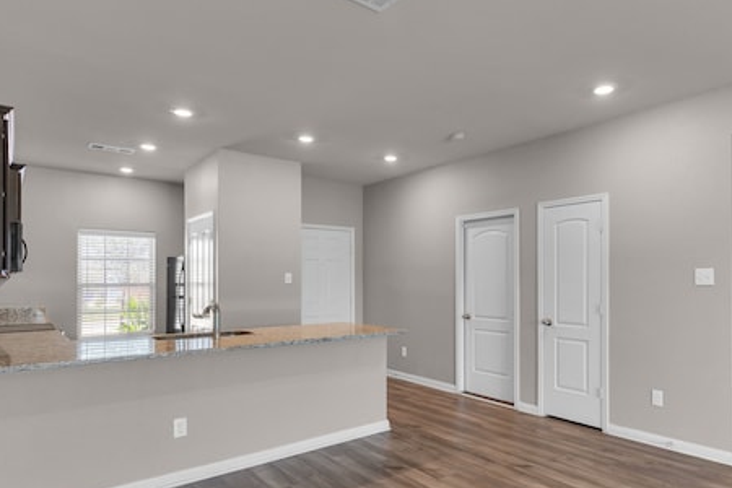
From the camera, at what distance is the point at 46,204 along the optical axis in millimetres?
6359

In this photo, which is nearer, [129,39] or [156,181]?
[129,39]

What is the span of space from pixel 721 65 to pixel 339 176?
4347 mm

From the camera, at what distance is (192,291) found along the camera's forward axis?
599 centimetres

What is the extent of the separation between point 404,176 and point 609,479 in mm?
4237

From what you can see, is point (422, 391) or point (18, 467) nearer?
point (18, 467)

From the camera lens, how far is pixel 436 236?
19.2 feet

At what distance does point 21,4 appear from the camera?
270cm

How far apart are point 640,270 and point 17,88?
468cm

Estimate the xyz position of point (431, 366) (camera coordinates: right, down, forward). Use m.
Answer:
(0.80, 1.47, 5.89)

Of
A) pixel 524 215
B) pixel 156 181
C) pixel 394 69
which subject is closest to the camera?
pixel 394 69

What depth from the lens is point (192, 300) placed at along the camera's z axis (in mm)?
5991

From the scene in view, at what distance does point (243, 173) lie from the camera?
17.8 ft

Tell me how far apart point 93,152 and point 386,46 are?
12.8 feet

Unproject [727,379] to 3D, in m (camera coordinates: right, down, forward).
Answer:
(2.49, 0.93, 3.16)

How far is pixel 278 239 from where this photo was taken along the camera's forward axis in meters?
5.56

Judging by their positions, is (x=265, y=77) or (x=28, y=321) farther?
(x=28, y=321)

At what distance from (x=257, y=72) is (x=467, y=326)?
339 centimetres

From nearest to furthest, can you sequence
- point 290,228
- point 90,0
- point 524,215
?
point 90,0 → point 524,215 → point 290,228

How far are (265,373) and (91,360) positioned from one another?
1182 mm

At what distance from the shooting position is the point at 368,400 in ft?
13.4

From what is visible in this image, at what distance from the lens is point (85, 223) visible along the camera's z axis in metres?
6.58

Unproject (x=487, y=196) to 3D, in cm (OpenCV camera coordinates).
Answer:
(128, -49, 519)
